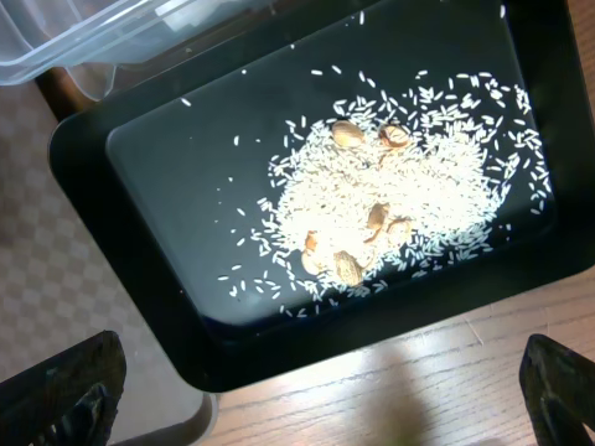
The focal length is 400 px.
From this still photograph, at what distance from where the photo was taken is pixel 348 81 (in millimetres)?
230

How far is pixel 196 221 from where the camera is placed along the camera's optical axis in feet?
0.874

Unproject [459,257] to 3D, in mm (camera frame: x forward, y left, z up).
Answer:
(259, -106, -22)

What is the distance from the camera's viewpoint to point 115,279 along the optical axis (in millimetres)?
285

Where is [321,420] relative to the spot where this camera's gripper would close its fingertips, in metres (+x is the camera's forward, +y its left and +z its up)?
(0.221, -0.015, -0.121)

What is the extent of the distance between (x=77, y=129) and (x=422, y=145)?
195 mm

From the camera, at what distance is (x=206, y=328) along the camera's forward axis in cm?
29.3

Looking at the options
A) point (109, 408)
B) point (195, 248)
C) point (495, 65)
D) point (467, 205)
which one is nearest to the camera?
point (109, 408)

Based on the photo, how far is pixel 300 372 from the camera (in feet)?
0.996

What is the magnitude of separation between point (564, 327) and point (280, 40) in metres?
0.268

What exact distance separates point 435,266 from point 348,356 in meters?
0.093

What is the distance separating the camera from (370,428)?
0.314 metres

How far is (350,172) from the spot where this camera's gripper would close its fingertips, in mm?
165

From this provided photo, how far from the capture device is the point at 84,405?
0.085m

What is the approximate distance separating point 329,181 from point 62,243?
0.610 feet

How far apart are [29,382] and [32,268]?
0.258 meters

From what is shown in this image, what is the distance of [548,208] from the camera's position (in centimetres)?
24.4

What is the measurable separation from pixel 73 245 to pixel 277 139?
0.159 metres

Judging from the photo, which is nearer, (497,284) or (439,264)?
(497,284)

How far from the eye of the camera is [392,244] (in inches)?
10.12

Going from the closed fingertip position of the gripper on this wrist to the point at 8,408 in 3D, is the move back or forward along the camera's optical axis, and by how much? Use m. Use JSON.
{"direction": "back", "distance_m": 0.031}

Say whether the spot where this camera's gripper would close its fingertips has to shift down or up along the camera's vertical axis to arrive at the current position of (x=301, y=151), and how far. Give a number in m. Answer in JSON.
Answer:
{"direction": "up", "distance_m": 0.078}

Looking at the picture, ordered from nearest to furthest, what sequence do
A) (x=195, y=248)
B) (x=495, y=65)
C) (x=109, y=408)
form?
(x=109, y=408) → (x=495, y=65) → (x=195, y=248)

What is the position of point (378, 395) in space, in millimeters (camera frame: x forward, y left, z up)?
(304, -62, -132)

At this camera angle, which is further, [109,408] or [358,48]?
[358,48]

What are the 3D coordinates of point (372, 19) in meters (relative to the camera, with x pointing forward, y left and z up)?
(0.219, -0.042, 0.113)
